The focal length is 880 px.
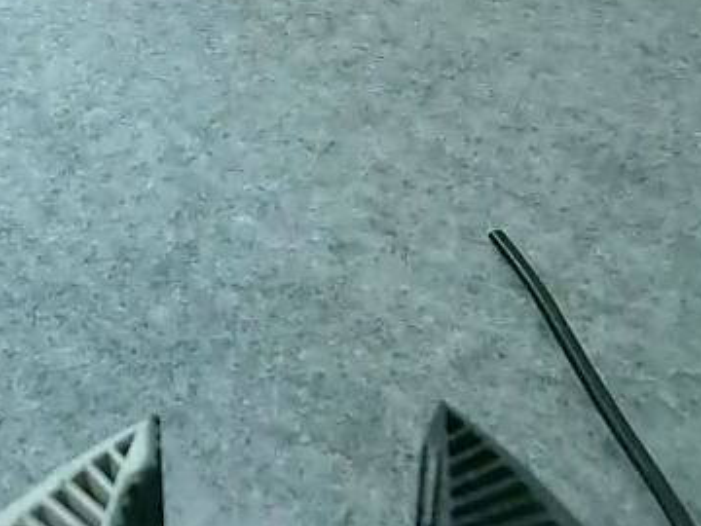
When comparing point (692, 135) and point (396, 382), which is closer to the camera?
point (396, 382)

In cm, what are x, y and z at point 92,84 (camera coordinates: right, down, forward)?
(-10.2, -7.1, 34.2)

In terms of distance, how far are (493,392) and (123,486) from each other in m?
0.17

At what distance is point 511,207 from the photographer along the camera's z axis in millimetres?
309

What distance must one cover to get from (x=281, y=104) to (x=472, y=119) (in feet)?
0.24

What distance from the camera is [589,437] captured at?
253mm

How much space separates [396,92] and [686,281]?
0.415 feet

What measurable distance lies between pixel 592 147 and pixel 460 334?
3.98 inches

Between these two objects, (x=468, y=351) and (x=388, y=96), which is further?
(x=388, y=96)

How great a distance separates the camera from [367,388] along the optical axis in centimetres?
25.8

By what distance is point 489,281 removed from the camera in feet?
0.94

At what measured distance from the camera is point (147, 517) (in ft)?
0.37

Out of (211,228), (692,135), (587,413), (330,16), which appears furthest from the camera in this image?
(330,16)

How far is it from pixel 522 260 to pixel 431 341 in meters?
0.04

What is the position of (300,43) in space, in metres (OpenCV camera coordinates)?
(-0.021, -0.090, 0.365)

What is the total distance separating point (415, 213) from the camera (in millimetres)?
306

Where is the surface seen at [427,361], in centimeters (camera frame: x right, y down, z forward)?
(2.3, 2.9, 26.6)

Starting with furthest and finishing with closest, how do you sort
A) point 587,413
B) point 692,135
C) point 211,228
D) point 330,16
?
point 330,16 → point 692,135 → point 211,228 → point 587,413

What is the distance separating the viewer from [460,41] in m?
0.37

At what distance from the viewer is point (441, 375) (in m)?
0.26

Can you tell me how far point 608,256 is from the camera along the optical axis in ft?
0.97

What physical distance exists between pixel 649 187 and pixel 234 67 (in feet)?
0.53

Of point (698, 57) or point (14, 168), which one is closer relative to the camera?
point (14, 168)
